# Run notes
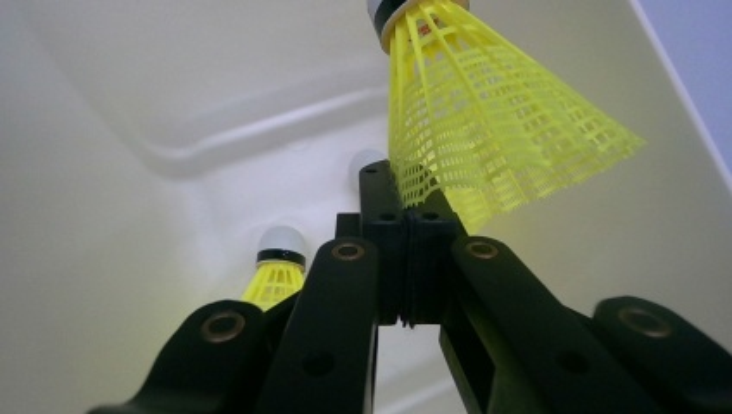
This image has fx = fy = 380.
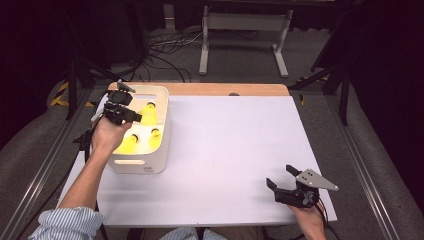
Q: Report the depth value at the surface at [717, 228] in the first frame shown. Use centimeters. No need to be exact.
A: 26 centimeters from the camera.
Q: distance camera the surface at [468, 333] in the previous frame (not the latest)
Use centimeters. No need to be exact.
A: 8 centimeters, roughly.
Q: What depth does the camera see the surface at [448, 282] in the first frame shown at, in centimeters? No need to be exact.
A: It's about 8 centimeters away.
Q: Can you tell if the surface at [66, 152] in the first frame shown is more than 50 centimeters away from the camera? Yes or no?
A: No.
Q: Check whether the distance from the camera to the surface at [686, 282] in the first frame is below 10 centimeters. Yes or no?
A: No.
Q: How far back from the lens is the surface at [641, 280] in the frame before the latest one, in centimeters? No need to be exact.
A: Roughly 25 centimeters from the viewpoint.
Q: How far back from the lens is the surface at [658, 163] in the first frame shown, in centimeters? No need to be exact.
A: It's 26 centimeters away.
